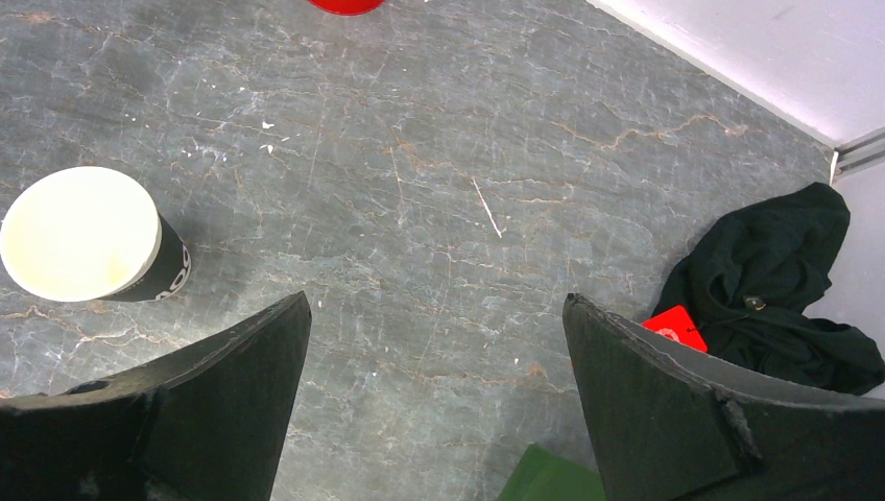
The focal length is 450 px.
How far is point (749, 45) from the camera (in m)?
0.537
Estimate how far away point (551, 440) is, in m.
0.417
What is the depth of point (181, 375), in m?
0.081
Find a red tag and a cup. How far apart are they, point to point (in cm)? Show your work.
Red tag: pixel (671, 324), depth ≈ 43.5 cm
Cup: pixel (90, 244), depth ≈ 28.6 cm
Difference across the image ≈ 45.4 cm
Depth difference = 43.5 − 28.6 = 14.9 cm
Total distance = √(difference across the image² + depth difference²) = √(45.4² + 14.9²) = 47.8 cm
